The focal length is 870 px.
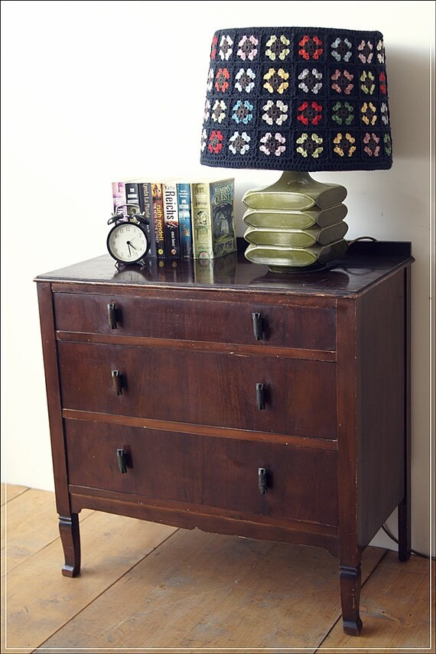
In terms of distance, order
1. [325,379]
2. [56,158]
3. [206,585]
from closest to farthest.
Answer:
[325,379], [206,585], [56,158]

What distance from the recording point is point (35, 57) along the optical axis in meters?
2.45

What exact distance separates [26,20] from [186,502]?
4.65ft

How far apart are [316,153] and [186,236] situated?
461 millimetres

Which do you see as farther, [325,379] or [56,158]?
[56,158]

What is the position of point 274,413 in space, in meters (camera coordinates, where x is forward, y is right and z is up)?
(1.82, 0.12, -0.18)

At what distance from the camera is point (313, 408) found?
70.0 inches

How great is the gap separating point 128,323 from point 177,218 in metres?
0.31

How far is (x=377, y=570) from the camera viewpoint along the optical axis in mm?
2117

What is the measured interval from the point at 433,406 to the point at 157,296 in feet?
2.43

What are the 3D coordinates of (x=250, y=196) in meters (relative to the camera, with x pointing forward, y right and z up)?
(1.89, 0.07, 0.28)

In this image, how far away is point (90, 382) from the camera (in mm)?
2010

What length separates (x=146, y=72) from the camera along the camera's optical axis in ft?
7.52

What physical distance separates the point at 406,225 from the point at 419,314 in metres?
0.22

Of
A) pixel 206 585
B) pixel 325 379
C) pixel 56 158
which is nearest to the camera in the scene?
pixel 325 379

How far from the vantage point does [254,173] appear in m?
2.21

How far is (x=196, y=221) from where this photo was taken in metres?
2.07

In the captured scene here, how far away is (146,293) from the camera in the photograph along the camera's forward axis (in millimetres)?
1892

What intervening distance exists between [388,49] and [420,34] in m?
0.08

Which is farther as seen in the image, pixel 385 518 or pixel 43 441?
pixel 43 441

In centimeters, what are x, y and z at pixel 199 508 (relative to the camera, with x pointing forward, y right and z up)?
(195, -4, -41)

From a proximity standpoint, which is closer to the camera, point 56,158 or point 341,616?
point 341,616

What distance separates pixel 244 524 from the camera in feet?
6.25
